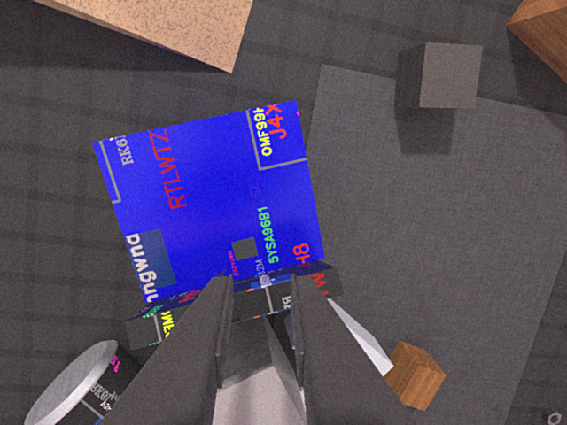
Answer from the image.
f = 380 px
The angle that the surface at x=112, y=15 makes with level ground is 21 degrees.
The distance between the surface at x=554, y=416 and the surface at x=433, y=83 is 32.7 centimeters.
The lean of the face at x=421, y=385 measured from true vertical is 90 degrees.
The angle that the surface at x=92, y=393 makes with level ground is 44 degrees.
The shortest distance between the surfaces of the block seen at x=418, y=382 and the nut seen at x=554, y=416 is 14.2 centimeters.
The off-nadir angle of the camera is 17 degrees.
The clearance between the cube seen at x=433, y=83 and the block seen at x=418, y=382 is 17.6 centimeters.
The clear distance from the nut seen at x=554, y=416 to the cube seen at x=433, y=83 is 29.0 centimeters.
